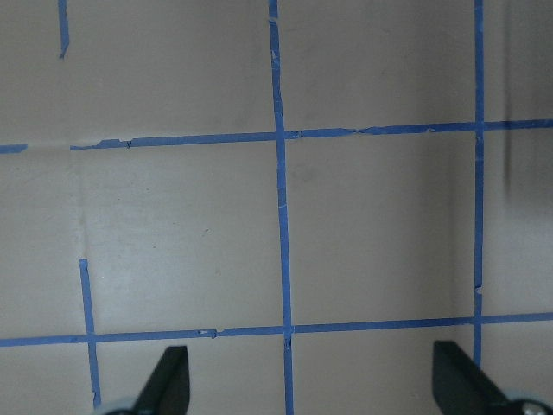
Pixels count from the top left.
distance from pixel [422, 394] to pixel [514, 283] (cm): 18.3
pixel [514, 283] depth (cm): 49.6
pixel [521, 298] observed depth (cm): 49.8
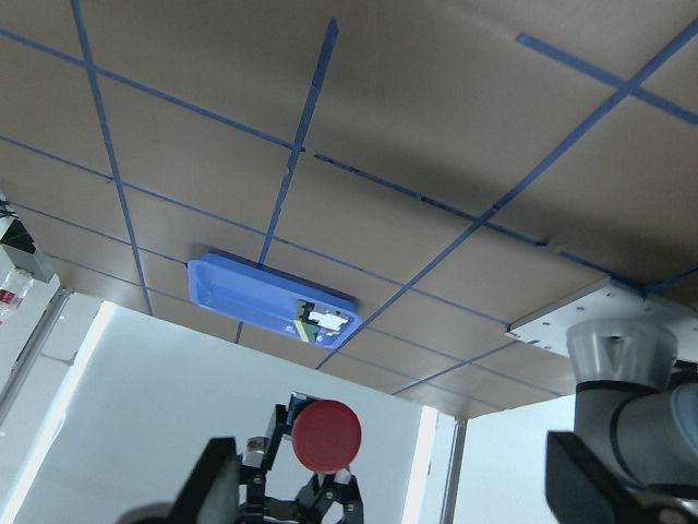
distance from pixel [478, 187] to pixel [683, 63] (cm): 22.5
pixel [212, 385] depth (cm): 223.7
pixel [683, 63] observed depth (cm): 37.8
